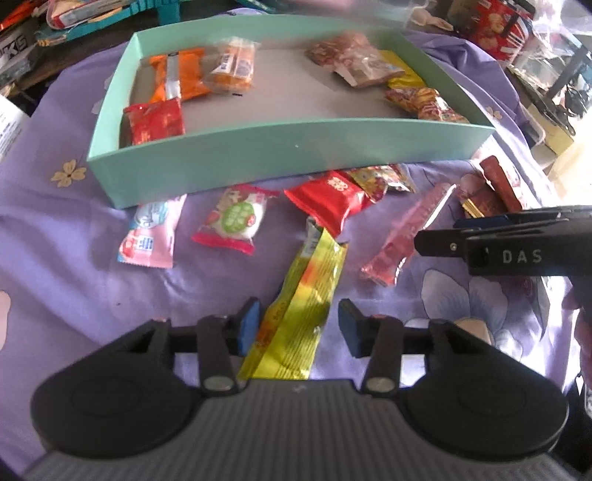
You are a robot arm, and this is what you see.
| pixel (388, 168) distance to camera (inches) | 9 |
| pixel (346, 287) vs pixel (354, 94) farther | pixel (354, 94) |
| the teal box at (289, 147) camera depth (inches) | 7 |
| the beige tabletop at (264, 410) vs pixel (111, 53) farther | Not visible |
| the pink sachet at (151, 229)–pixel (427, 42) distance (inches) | 23 |
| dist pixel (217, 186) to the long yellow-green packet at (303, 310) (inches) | 5 |
